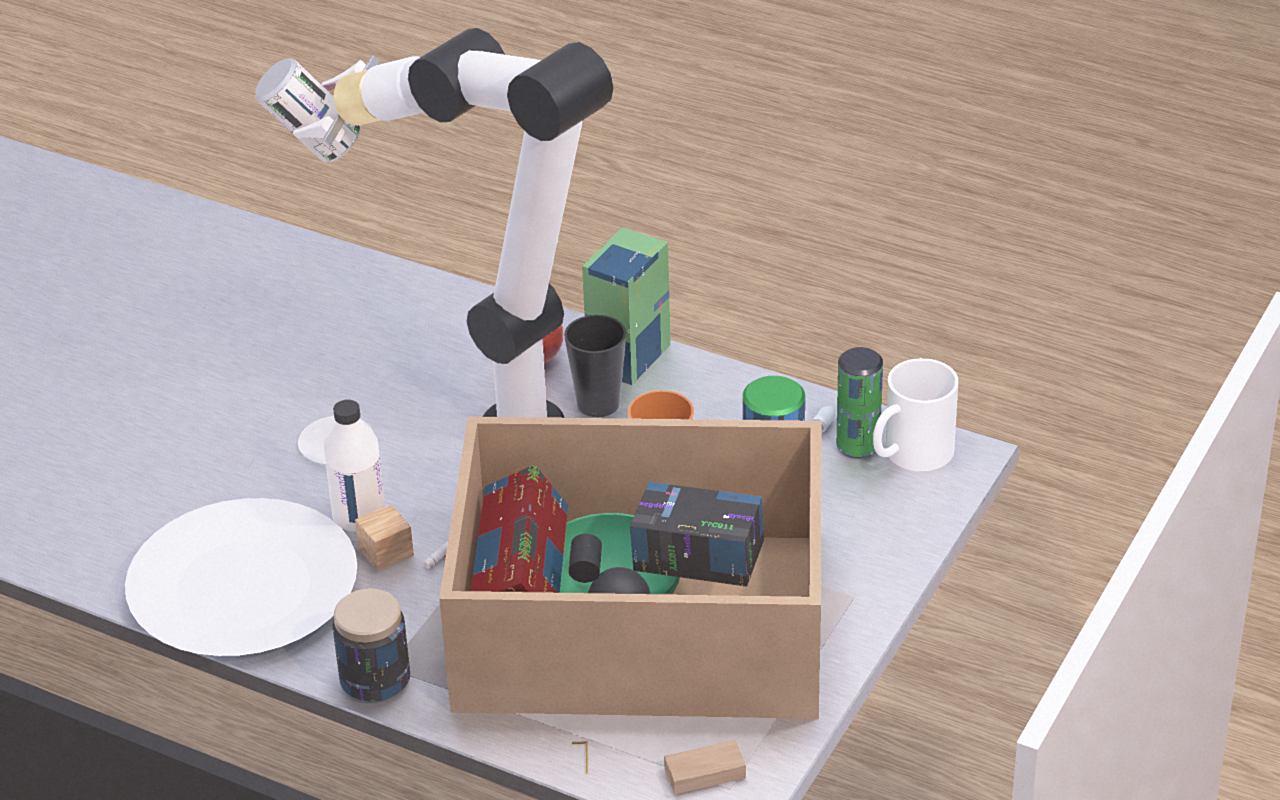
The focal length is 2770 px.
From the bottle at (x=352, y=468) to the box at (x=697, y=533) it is 0.44 m.
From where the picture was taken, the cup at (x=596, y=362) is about 3.34 m away.
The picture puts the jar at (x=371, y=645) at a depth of 2.98 m.
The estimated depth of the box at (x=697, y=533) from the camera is 2.97 m.
